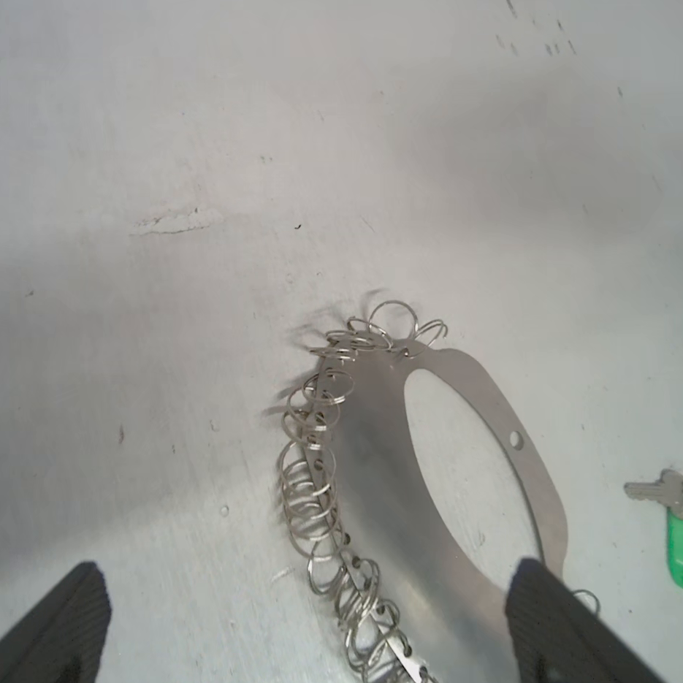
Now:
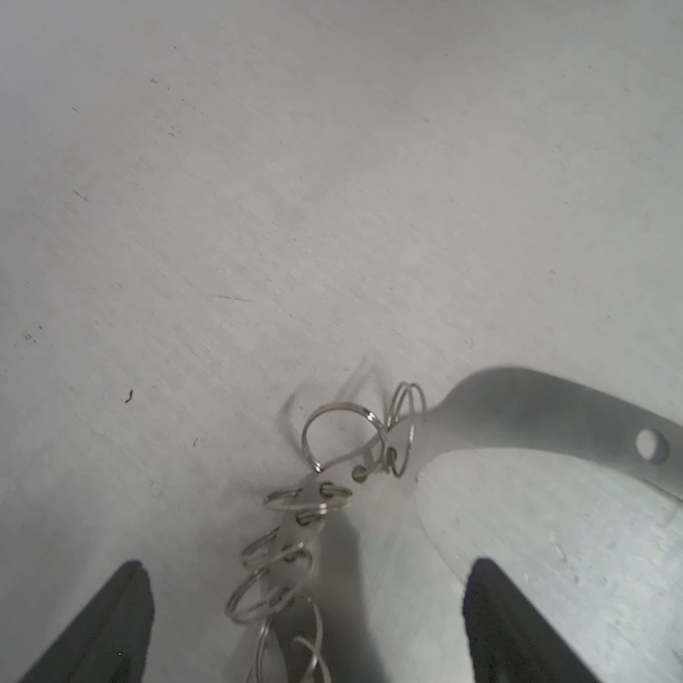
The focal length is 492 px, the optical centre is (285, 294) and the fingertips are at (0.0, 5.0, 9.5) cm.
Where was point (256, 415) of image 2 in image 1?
[353, 286]
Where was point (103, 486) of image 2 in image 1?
[265, 255]
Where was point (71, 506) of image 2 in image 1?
[245, 252]
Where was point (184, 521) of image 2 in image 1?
[296, 303]
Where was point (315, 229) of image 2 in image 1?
[421, 228]
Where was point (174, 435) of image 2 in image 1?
[310, 262]
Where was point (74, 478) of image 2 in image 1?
[253, 241]
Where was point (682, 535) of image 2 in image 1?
[507, 487]
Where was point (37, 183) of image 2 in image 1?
[301, 90]
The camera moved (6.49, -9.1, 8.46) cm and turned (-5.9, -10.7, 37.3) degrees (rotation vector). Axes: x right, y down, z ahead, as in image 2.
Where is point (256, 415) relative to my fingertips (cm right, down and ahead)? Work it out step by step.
In image 1: (353, 286)
Lens distortion: small
With the camera's turn undone = (353, 286) rotated by (5.9, 10.7, -37.3) degrees = (408, 165)
Shift in y = 165 - 415 = -250 px
Pixels from centre = 165 - 294 = -129 px
Depth = (focal length * move down - pixels from centre * move ahead) / shift = (492 * (-9.1) - (-129) * 8.46) / (-250) = (-4477.2 - (-1091.34)) / (-250) = -3385.86 / (-250) = 13.5 cm
Right of the camera ~ -0.8 cm
Down from the camera ~ 3.1 cm
Offset = (right, down, depth) - fingertips = (-0.8, 3.1, 13.5) - (0.0, 5.0, 9.5) = (-0.8, -1.9, 4.0) cm
Would closing now pinch that exact spot? no
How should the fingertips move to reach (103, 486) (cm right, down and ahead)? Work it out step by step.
In image 1: (265, 255)
Lens distortion: small
With the camera's turn undone = (265, 255) rotated by (5.9, 10.7, -37.3) degrees = (315, 198)
Shift in y = 198 - 486 = -288 px
Pixels from centre = 198 - 294 = -96 px
Depth = (focal length * move down - pixels from centre * move ahead) / shift = (492 * (-9.1) - (-96) * 8.46) / (-288) = (-4477.2 - (-812.16)) / (-288) = -3665.04 / (-288) = 12.7 cm
Right of the camera ~ -4.7 cm
Down from the camera ~ 4.7 cm
Offset = (right, down, depth) - fingertips = (-4.7, 4.7, 12.7) - (0.0, 5.0, 9.5) = (-4.7, -0.3, 3.2) cm
Would closing now pinch that exact spot? no
